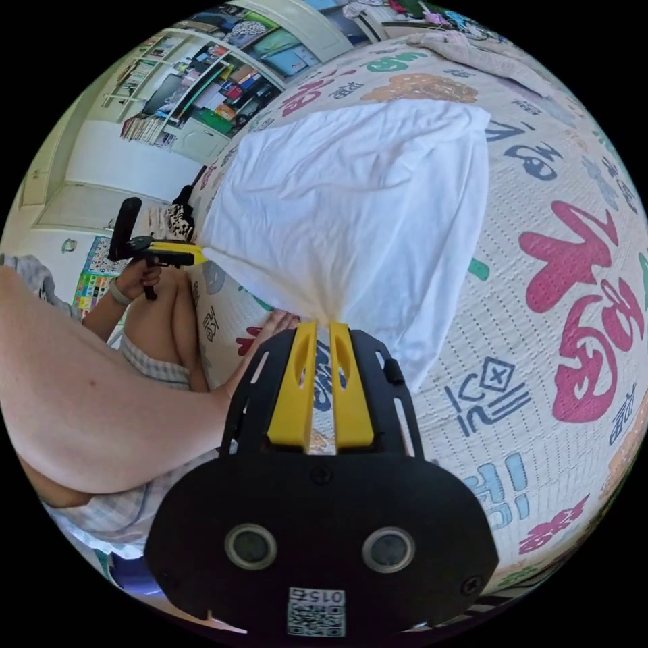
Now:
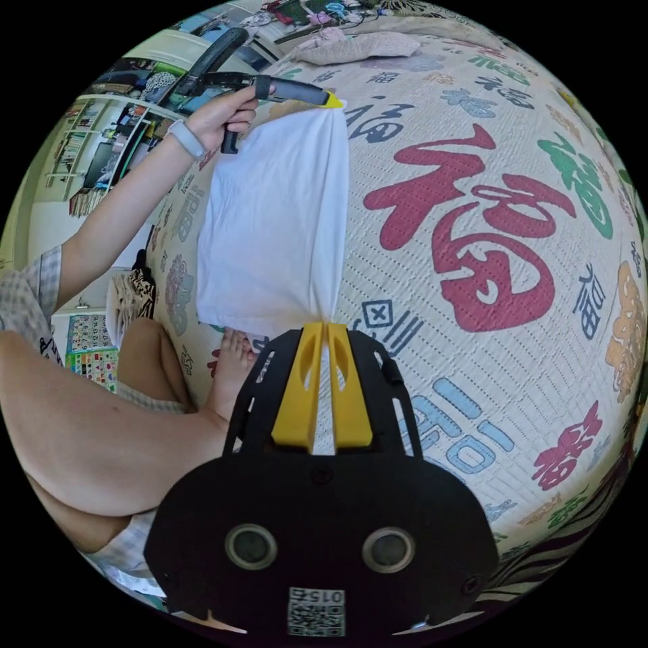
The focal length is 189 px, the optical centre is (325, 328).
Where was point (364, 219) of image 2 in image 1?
[516, 260]
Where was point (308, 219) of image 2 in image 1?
[449, 223]
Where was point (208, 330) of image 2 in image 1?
[249, 301]
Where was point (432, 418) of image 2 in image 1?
[488, 484]
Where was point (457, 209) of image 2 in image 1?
[589, 297]
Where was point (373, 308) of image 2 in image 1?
[495, 367]
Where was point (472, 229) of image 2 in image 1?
[593, 322]
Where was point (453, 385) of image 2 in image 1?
[521, 461]
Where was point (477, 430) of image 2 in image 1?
[514, 500]
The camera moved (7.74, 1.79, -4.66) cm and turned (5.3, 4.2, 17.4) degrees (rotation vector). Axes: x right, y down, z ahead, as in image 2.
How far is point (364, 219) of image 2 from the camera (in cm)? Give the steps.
Same point in image 1: (516, 260)
Lens distortion: too large to triangulate
Depth ~ 15.1 cm
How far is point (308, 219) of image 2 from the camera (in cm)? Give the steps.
Same point in image 1: (449, 223)
Lens distortion: too large to triangulate
Depth ~ 17.6 cm
